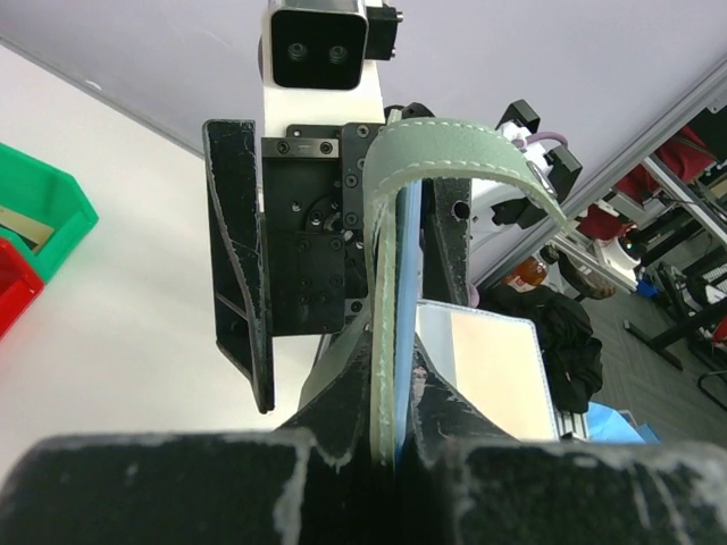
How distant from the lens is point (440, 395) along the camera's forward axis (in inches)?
3.57

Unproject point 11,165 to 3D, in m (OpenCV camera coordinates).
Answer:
(-0.406, -0.124, 0.593)

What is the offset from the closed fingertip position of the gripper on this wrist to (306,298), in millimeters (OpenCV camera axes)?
(-36, -7, 94)

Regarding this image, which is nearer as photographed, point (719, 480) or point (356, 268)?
point (719, 480)

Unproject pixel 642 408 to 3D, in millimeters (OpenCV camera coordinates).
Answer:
(1624, 790, 2738)

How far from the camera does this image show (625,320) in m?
3.36

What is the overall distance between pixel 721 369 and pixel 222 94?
4336 mm

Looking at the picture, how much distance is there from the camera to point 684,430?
9.313 feet

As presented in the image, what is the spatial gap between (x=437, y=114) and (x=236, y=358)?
2.285ft

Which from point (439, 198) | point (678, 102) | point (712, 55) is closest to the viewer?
point (439, 198)

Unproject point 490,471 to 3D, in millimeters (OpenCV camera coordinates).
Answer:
(8, 13, 32)

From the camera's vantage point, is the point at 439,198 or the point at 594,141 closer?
the point at 439,198

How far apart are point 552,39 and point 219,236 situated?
0.68m

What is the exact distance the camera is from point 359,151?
0.23 metres

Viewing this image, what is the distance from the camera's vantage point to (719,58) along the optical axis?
685 millimetres

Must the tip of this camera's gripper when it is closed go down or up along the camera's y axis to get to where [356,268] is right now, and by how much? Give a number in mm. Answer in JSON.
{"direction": "up", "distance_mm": 21}

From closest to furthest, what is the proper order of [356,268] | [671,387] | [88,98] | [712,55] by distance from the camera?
1. [356,268]
2. [712,55]
3. [88,98]
4. [671,387]

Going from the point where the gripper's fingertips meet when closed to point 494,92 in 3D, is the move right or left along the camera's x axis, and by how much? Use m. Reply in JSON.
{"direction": "right", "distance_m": 0.203}

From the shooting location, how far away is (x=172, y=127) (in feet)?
3.00

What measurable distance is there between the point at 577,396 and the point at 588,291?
0.76m

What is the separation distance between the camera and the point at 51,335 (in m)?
0.56

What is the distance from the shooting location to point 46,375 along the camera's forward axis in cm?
53.3

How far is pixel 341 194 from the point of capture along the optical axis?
246mm

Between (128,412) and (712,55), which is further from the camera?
(712,55)

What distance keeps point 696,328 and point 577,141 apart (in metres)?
3.39

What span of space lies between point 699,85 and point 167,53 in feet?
2.77

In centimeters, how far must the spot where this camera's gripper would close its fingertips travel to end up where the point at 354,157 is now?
11.0
